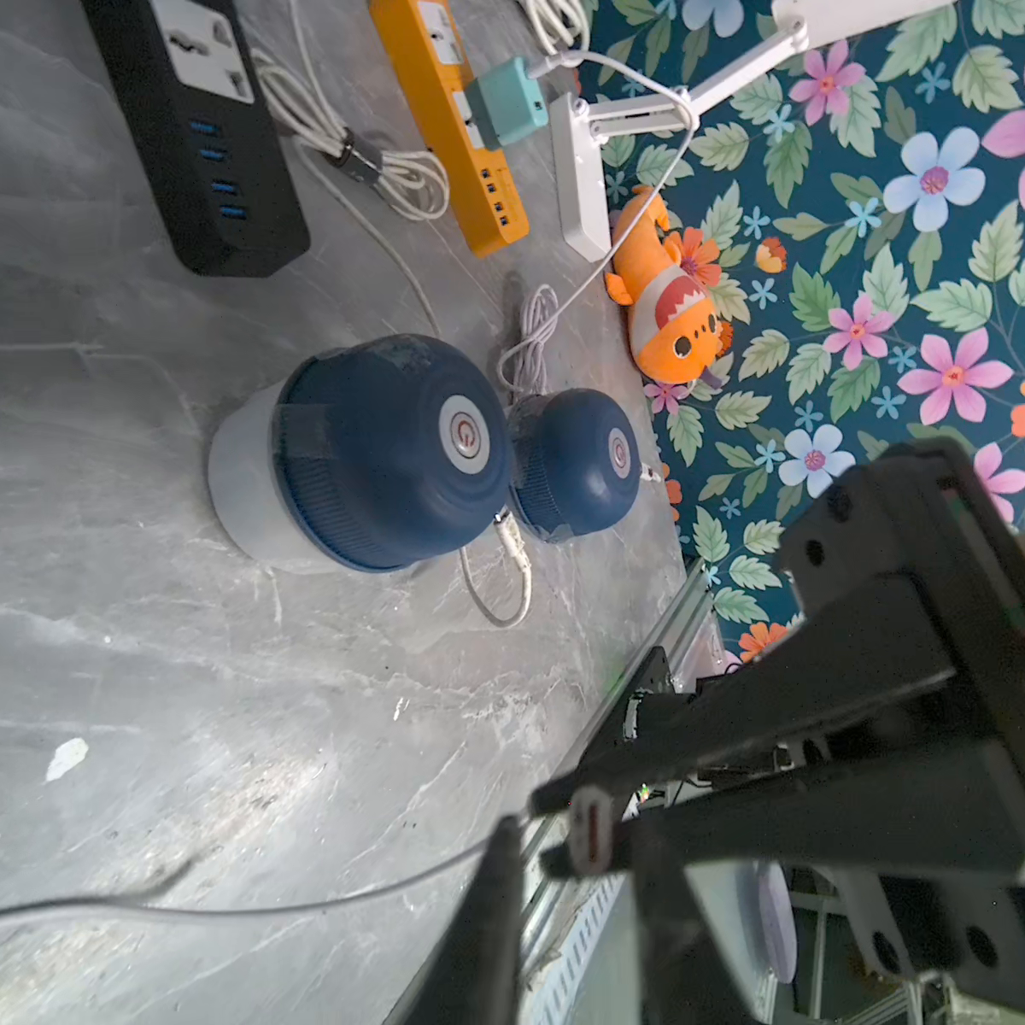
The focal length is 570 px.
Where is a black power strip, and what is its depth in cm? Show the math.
Location: (173, 48)
Edges: (138, 151), (264, 105)
Apparent size = √((264 − 138)² + (151 − 105)²) = 134 px
True size ≈ 5.6 cm
Distance = focal length × true size / apparent size = 570 × 5.6 / 134 = 23.8 cm
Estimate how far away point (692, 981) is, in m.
0.06
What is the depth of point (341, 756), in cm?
28.7
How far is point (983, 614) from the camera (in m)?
0.10
